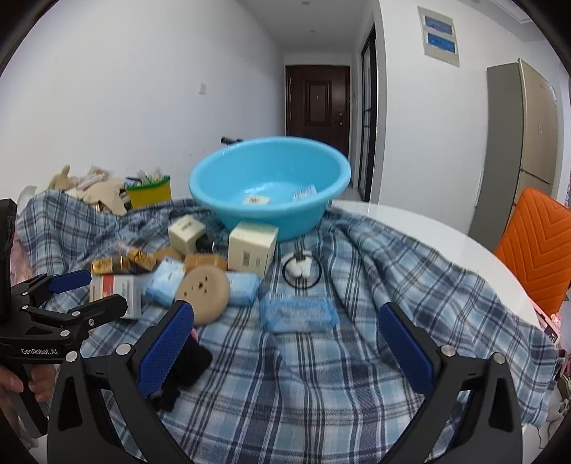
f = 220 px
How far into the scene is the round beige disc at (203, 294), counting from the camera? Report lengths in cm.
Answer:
Looks like 24.3 cm.
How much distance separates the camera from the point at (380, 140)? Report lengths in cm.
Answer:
Approximately 145.6 cm.
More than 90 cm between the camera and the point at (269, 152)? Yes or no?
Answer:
No.
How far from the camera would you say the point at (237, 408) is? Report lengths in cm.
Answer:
The camera is 14.9 cm from the point at (237, 408).
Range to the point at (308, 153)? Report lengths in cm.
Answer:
The camera is 48.0 cm from the point at (308, 153).
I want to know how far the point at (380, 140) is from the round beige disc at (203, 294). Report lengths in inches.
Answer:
~66.5 in
